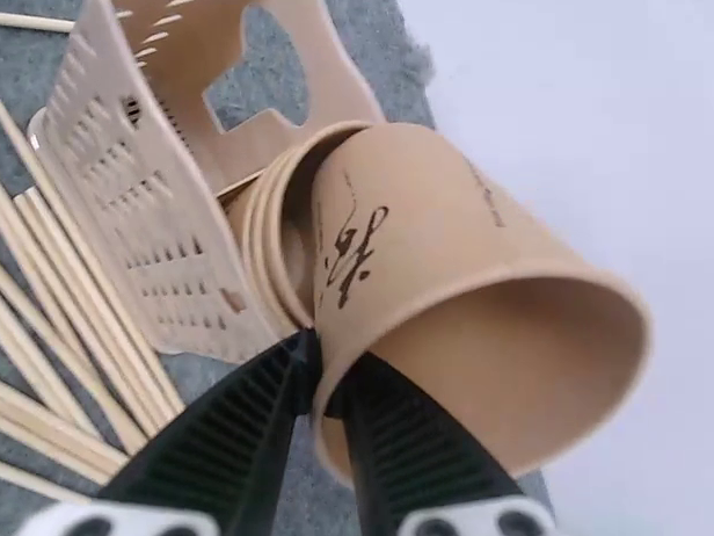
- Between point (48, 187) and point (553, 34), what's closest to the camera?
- Point (48, 187)
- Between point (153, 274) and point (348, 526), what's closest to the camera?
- Point (153, 274)
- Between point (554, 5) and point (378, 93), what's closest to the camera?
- Point (554, 5)
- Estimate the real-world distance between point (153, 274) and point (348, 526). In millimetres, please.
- Roughly 238mm
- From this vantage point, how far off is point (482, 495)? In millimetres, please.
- Roughly 82mm
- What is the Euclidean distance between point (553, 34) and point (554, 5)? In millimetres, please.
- Roughly 18mm
